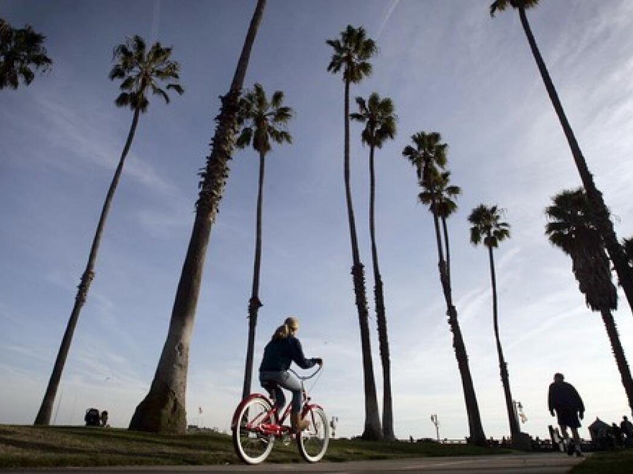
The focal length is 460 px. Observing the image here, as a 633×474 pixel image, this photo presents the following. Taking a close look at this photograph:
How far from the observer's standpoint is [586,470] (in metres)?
4.85

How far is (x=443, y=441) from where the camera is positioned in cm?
3101

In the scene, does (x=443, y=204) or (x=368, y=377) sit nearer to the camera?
(x=368, y=377)

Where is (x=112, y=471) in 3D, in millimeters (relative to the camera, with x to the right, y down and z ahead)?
(-2076, 2389, 4654)

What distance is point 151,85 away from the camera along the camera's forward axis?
28561 millimetres

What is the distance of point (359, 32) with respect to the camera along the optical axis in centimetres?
3104

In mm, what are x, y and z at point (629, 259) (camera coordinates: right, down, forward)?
(21394, 1530, 32255)

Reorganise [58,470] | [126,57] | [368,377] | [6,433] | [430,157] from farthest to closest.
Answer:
1. [430,157]
2. [126,57]
3. [368,377]
4. [6,433]
5. [58,470]

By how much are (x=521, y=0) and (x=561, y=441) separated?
1817 centimetres

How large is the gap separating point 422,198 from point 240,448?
1181 inches

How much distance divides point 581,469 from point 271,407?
12.9 feet

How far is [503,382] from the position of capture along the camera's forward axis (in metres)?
33.2

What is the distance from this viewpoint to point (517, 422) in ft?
105

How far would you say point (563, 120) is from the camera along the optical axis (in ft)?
55.3

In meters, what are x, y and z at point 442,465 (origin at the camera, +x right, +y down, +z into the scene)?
(1.76, 3.23, 6.56)

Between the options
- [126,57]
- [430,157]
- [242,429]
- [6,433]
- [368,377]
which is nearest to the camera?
[242,429]

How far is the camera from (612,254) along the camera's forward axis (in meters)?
14.4

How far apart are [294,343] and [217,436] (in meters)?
5.99

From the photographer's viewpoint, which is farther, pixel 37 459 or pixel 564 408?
pixel 564 408

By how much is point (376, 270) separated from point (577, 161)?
13.0 m

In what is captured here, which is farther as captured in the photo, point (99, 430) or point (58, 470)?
point (99, 430)

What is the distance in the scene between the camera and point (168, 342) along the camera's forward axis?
10725mm

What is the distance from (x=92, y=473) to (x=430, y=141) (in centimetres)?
3307
